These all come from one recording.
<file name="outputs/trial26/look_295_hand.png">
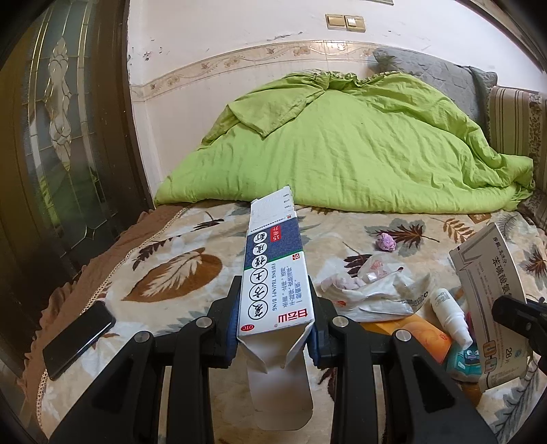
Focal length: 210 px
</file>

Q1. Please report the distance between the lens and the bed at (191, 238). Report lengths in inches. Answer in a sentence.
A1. The camera is 15.4 inches from the bed at (191, 238).

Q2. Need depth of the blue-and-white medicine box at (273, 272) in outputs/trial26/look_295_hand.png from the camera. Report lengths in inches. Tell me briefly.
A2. Looks like 3.9 inches.

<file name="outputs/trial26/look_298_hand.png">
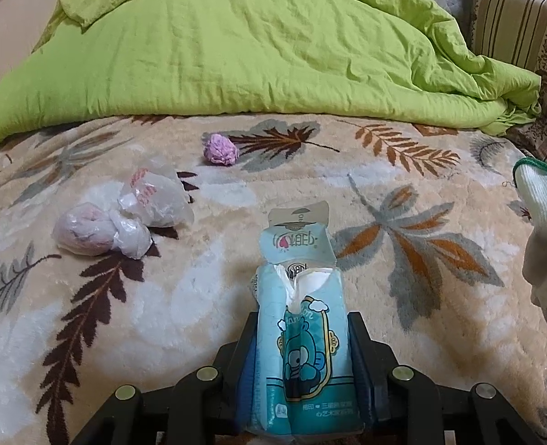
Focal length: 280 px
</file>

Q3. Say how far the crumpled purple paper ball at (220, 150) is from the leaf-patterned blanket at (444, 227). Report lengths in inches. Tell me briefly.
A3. About 8.3 inches.

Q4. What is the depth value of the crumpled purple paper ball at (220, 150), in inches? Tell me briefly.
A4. Maybe 9.8 inches.

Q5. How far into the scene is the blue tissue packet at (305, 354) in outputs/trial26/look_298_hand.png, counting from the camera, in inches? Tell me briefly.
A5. Looks like 3.6 inches.

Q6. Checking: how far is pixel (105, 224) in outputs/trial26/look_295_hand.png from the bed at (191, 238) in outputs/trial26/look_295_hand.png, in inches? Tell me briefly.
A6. Just about 23.0 inches.

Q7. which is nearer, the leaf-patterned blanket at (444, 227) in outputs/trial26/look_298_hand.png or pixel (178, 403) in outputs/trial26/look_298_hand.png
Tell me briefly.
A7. Pixel (178, 403) in outputs/trial26/look_298_hand.png, it seems.

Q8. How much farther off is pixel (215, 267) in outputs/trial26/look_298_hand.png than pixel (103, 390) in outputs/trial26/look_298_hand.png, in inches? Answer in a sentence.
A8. My estimate is 2.7 inches.

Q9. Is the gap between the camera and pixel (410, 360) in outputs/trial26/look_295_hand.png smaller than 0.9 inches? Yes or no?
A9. No.

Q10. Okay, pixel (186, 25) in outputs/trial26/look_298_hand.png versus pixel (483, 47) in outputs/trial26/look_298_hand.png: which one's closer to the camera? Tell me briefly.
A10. pixel (186, 25) in outputs/trial26/look_298_hand.png

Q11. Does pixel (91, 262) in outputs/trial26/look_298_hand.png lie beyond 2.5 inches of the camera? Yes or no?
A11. Yes.

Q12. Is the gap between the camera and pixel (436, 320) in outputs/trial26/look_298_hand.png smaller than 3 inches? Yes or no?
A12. No.

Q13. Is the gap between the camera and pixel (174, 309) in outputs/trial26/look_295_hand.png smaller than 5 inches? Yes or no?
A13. No.

